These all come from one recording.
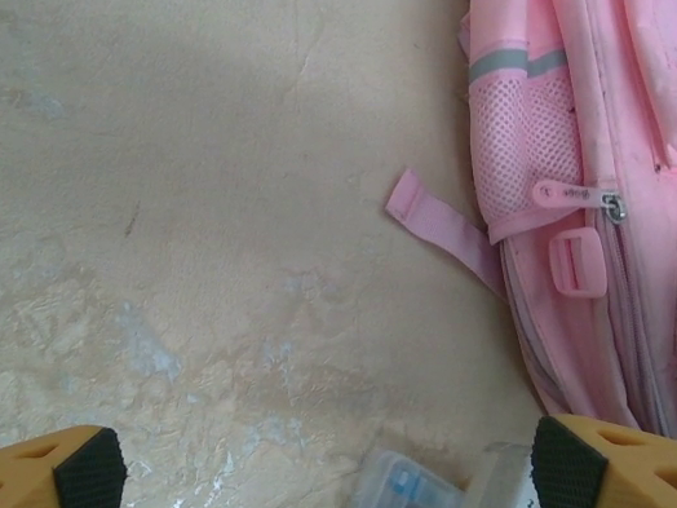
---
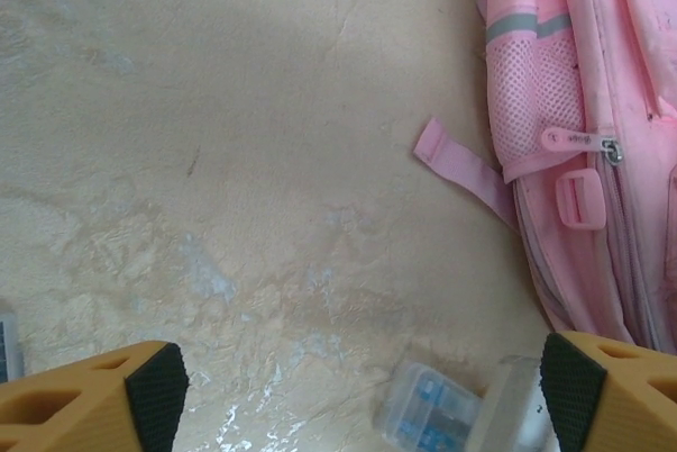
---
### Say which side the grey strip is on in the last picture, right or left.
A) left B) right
B

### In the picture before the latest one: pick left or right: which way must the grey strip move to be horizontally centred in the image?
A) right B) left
B

